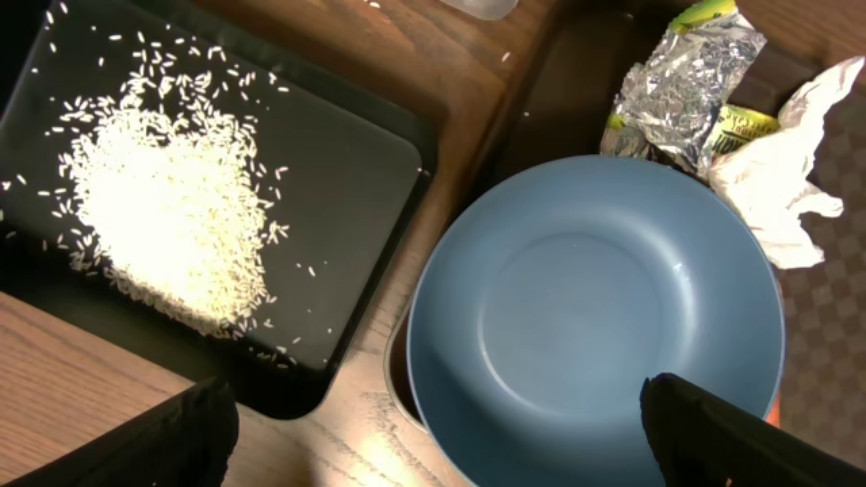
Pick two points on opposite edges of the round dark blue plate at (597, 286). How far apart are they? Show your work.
Physical span ≈ 19.7 cm
Edge pixels: (410, 321), (782, 321)
Apparent span = 782 - 410 = 372 px
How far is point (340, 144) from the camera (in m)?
0.27
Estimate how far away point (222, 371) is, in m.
0.27
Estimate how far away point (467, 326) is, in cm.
27.4
